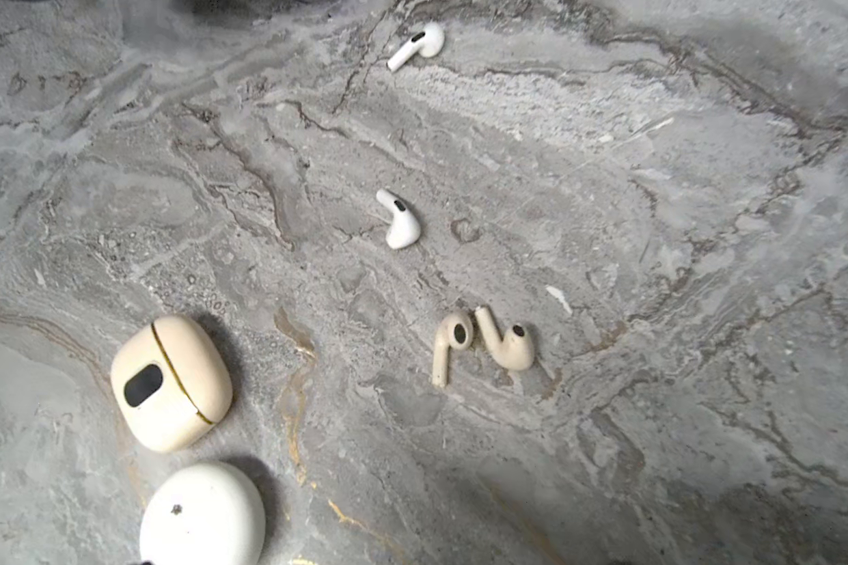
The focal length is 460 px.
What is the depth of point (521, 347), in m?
0.179
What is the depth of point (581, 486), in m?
0.176
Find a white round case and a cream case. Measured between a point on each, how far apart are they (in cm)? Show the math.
White round case: at (203, 531), depth ≈ 17.3 cm
Cream case: at (171, 383), depth ≈ 18.9 cm
Gap across the image ≈ 5.4 cm
Depth gap = 18.9 − 17.3 = 1.6 cm
Total distance = √(gap across the image² + depth gap²) = √(5.4² + 1.6²) = 5.6 cm
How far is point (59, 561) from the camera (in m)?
0.200
